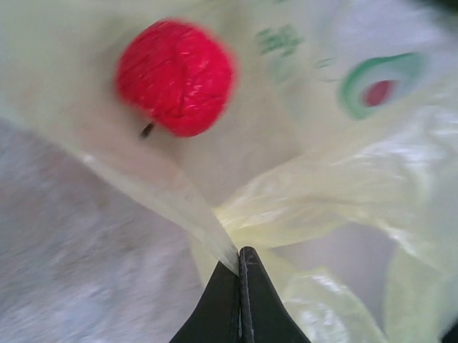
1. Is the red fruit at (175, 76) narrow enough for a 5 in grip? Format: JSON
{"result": true}
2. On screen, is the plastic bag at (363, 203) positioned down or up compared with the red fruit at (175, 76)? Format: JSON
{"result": "down"}
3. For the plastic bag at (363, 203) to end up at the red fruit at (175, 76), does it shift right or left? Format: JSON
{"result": "left"}
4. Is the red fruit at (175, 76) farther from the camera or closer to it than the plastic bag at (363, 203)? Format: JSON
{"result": "closer"}
